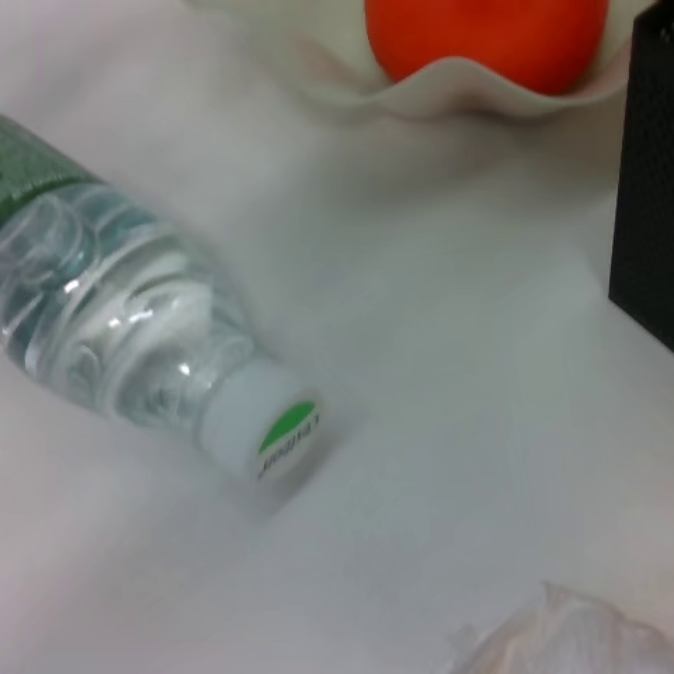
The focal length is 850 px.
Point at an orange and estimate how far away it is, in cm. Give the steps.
Position in the image: (539, 42)
Edge pixels: (372, 47), (596, 47)
Span in pixels = 596 - 372 = 224 px
Actual span ≈ 7.7 cm
Depth = focal length * actual span / span in pixels = 850 * 7.7 / 224 = 29.2 cm
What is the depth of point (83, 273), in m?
0.24
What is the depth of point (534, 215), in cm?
28.8
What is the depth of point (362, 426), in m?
0.26
